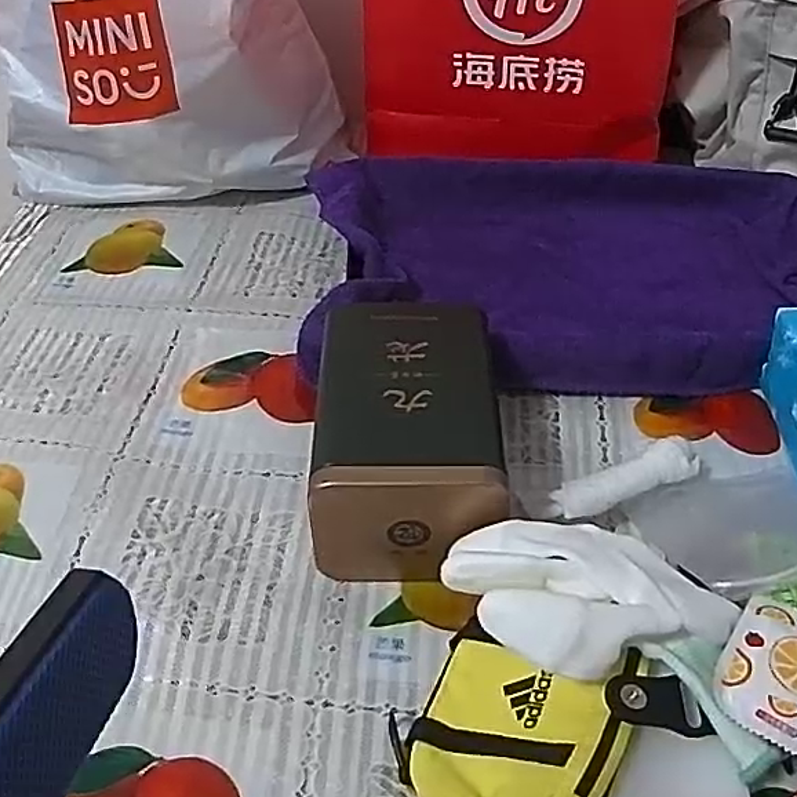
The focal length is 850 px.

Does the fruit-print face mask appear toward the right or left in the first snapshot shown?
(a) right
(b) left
(a)
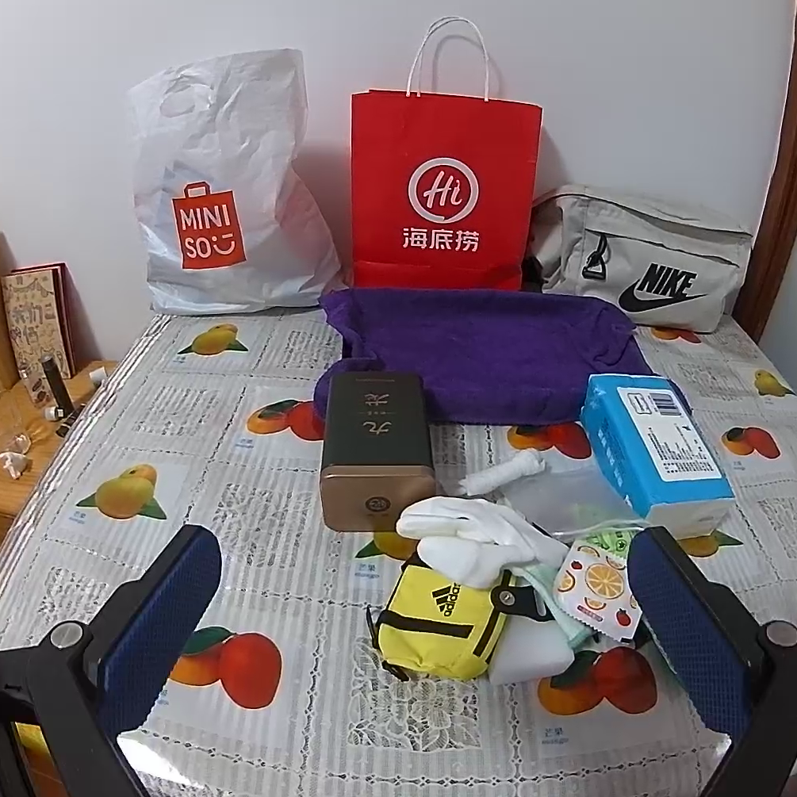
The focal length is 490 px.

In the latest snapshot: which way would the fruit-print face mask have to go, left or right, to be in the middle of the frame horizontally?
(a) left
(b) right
(a)
